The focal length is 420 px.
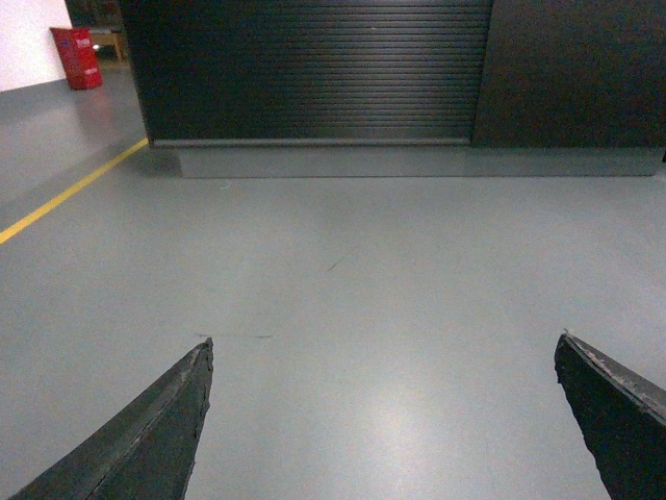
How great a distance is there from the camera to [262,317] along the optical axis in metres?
1.013

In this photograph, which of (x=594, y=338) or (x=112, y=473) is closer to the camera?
(x=112, y=473)

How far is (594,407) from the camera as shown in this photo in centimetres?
8.2

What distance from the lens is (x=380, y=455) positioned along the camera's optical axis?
702mm

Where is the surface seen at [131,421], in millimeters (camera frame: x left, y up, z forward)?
(37, -29, 74)

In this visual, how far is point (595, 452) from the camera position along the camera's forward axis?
0.083 m

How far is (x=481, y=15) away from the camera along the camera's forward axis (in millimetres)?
1433

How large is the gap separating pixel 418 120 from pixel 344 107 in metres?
0.289

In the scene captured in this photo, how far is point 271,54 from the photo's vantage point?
1.510 meters

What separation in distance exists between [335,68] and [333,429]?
127.3 cm

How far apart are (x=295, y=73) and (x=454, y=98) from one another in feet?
1.981

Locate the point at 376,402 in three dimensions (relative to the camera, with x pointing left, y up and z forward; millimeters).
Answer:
(-66, -276, 796)

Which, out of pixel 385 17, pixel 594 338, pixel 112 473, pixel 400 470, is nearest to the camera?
pixel 112 473

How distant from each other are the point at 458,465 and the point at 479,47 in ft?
4.560

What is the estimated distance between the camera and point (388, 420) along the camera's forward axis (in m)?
0.763

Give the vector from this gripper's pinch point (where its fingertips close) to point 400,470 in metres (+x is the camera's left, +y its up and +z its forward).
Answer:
(-0.087, -0.325, 0.579)

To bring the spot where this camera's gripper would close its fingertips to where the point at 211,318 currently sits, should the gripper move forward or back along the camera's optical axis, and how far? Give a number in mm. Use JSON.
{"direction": "forward", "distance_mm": 910}

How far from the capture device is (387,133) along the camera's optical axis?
1.635 meters

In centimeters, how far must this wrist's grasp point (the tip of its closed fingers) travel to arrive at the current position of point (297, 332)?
88.5

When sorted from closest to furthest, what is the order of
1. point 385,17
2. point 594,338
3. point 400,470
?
1. point 400,470
2. point 594,338
3. point 385,17

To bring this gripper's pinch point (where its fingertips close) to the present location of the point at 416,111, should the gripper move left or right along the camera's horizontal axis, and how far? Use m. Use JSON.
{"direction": "right", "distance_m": 0.279}

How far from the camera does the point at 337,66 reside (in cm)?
152.1

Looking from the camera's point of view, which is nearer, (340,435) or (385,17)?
(340,435)

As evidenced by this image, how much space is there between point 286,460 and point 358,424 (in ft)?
0.465

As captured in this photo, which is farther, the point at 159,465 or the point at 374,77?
the point at 374,77

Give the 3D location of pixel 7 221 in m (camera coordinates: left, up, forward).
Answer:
(1.207, 0.134, 1.495)

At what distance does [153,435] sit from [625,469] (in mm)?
85
